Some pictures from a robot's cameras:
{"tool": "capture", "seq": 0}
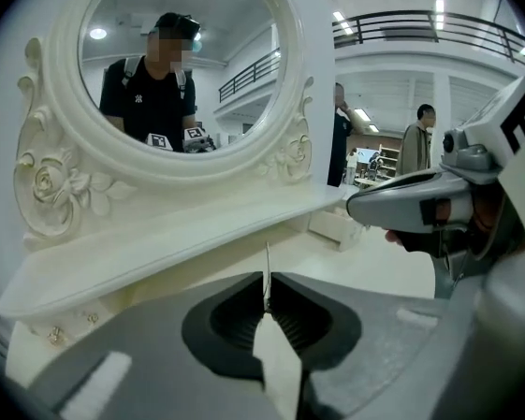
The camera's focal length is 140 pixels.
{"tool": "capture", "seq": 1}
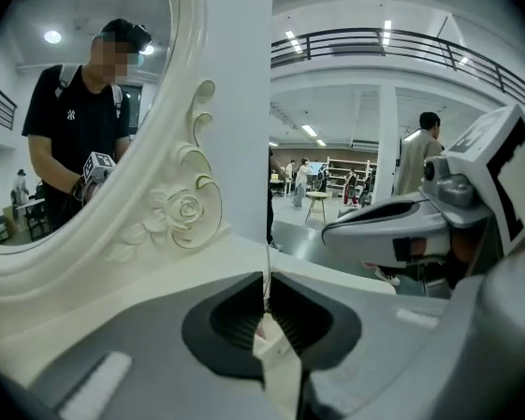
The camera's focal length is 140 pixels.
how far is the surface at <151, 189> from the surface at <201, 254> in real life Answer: about 15.2 cm
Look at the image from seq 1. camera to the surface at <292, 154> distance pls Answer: about 400.5 cm
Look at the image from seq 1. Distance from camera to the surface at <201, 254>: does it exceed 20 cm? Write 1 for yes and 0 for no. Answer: 1
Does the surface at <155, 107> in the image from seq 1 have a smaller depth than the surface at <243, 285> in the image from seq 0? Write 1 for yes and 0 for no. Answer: 0
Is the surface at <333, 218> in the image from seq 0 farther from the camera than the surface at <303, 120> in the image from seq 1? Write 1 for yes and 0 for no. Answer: 0
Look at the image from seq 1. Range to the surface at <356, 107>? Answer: about 213.7 cm
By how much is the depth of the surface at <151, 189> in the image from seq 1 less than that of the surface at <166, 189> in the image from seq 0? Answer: 3.0 cm
